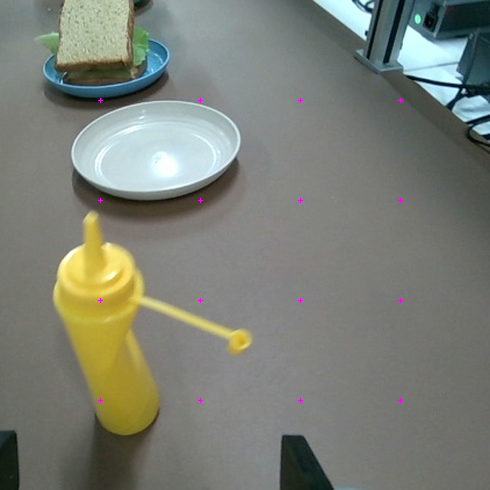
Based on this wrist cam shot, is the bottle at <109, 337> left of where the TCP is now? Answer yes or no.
yes
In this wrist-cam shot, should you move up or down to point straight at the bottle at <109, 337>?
up
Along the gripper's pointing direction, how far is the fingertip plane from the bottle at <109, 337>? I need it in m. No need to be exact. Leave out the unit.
0.07
